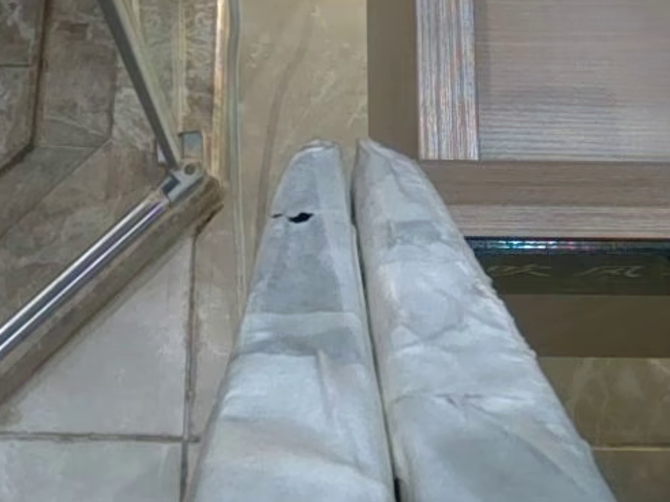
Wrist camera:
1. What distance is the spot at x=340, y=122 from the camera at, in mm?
581 mm
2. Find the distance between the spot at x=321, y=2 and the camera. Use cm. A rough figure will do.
60 cm
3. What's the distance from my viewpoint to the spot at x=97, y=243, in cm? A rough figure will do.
52 cm
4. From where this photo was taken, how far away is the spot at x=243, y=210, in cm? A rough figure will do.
56 cm
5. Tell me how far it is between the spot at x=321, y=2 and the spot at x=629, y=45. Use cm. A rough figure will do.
28 cm
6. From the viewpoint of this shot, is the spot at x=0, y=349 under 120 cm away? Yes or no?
yes
